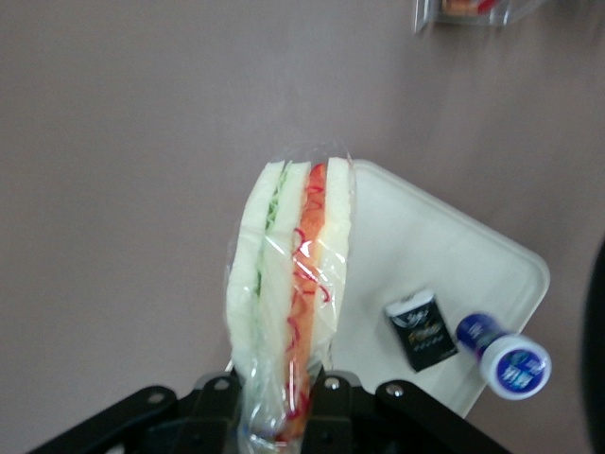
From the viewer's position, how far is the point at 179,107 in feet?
1.215

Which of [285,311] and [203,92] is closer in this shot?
[285,311]

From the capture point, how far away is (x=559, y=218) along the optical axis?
38.5 centimetres

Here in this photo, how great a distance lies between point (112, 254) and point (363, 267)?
10.67 inches

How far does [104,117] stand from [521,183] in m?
0.438

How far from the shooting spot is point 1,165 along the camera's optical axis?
0.379 m

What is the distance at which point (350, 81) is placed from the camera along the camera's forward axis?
366mm

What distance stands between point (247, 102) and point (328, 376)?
0.317 meters

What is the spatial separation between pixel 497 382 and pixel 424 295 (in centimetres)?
10.0

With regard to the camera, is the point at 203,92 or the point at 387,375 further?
the point at 387,375

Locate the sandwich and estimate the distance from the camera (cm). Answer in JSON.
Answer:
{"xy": [291, 284], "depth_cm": 14.7}

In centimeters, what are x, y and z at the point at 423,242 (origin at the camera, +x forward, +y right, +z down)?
(38.7, 12.4, 1.6)

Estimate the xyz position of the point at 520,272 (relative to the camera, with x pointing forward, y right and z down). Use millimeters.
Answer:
(392, 231, 49)

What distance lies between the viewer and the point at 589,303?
397 mm

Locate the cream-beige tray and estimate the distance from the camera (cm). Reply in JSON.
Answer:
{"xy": [406, 255], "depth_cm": 38.9}

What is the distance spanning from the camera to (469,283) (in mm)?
393

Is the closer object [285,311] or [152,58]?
[285,311]

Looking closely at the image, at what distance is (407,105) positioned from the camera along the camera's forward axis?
1.211 feet

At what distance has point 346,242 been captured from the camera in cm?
16.3
